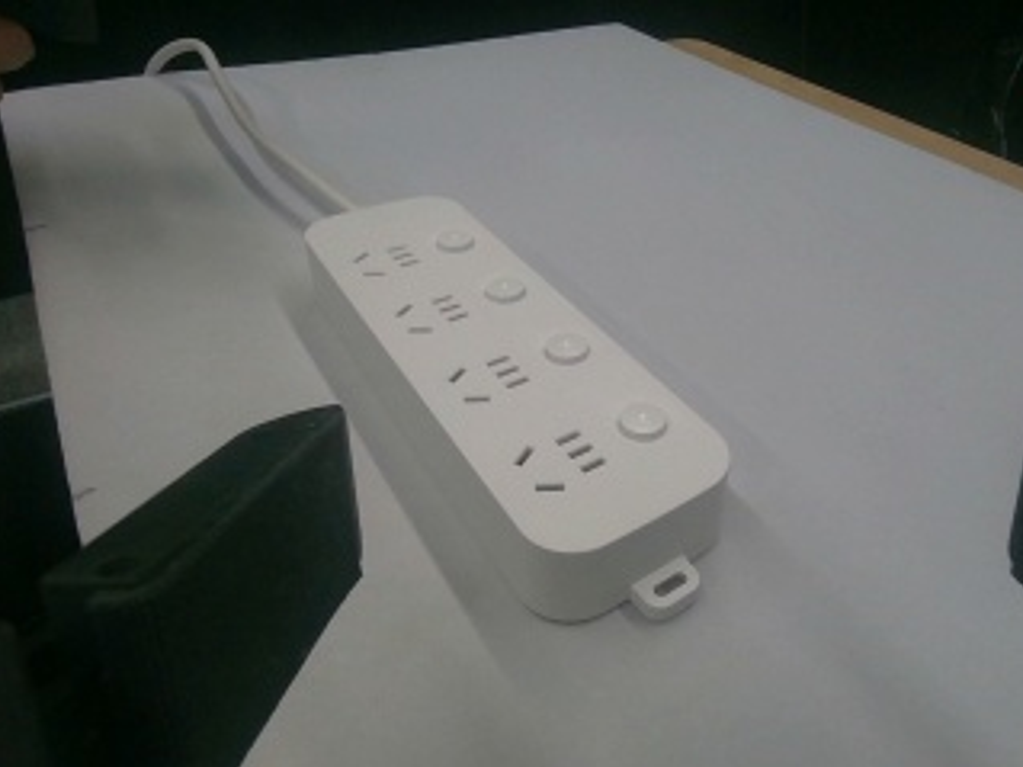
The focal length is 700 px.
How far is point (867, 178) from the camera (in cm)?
43.8
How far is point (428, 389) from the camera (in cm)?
21.6
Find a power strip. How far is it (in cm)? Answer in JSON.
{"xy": [578, 460], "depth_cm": 19.6}
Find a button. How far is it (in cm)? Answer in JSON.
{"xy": [646, 422], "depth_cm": 20.8}
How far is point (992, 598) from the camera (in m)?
0.21
